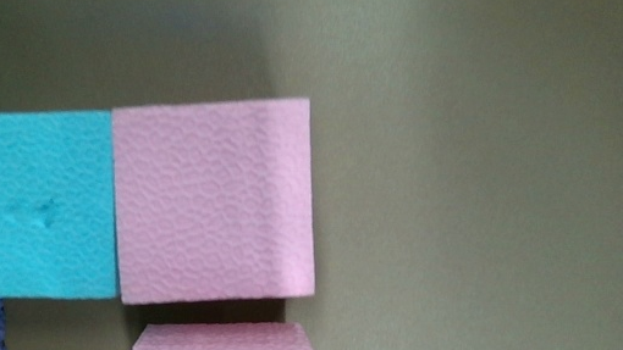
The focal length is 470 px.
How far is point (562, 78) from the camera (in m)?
0.199
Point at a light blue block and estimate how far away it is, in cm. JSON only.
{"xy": [22, 181], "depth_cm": 14.7}
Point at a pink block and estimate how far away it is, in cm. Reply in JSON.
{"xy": [215, 176], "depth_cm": 14.3}
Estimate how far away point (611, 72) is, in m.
0.198
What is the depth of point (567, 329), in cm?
20.5
